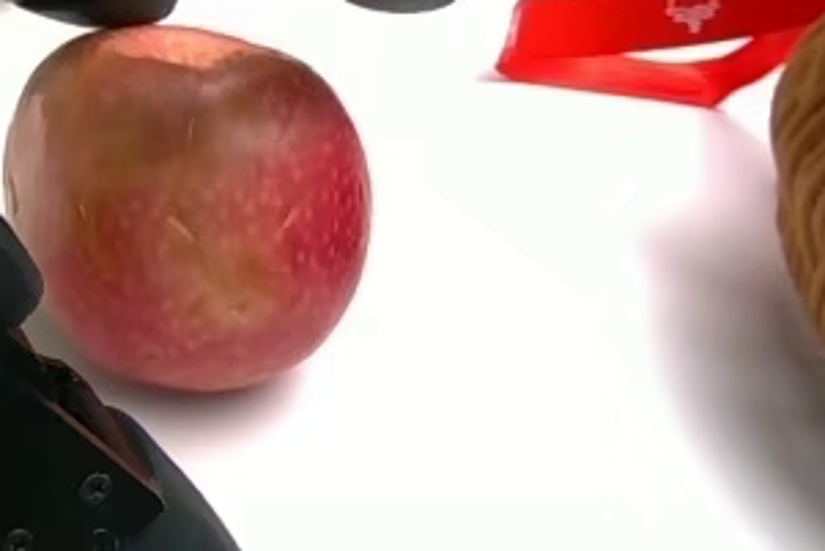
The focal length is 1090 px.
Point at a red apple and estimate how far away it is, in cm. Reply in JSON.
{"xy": [182, 165], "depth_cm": 16.0}
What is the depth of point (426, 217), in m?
0.265
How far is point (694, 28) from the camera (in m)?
0.282
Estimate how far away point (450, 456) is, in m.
0.199
